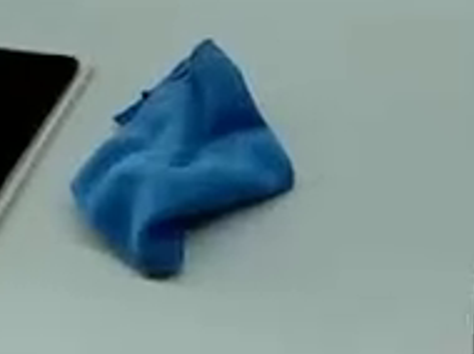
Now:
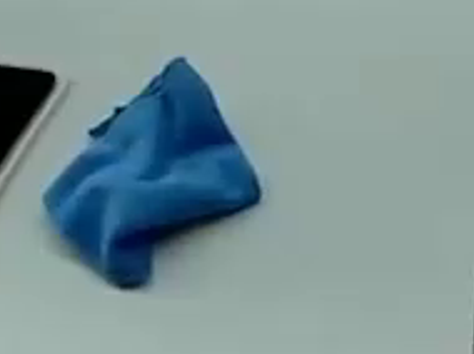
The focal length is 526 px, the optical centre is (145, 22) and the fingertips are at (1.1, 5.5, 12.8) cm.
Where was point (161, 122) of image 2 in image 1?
[191, 106]
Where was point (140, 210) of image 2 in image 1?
[173, 197]
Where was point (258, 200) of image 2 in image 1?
[292, 186]
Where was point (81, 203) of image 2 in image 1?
[110, 190]
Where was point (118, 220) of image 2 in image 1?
[150, 208]
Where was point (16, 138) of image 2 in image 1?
[38, 126]
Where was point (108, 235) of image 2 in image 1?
[139, 223]
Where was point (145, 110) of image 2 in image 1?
[174, 95]
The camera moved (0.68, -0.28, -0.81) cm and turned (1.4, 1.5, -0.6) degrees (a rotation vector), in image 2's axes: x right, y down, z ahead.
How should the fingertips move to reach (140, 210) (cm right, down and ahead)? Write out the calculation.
In image 1: (173, 197)
Lens distortion: too large to triangulate
Depth by eye ≈ 21.9 cm
Right of the camera ≈ -0.2 cm
Down from the camera ≈ 8.2 cm
From the fingertips = (right, down, depth) - fingertips = (-0.2, 8.2, 21.9) - (1.1, 5.5, 12.8) = (-1.3, 2.7, 9.1) cm
Between the fingers? no
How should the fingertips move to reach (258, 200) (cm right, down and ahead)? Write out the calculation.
In image 1: (292, 186)
Lens distortion: too large to triangulate
Depth by eye ≈ 24.0 cm
Right of the camera ≈ 5.4 cm
Down from the camera ≈ 8.6 cm
From the fingertips = (right, down, depth) - fingertips = (5.4, 8.6, 24.0) - (1.1, 5.5, 12.8) = (4.3, 3.1, 11.2) cm
Between the fingers? no
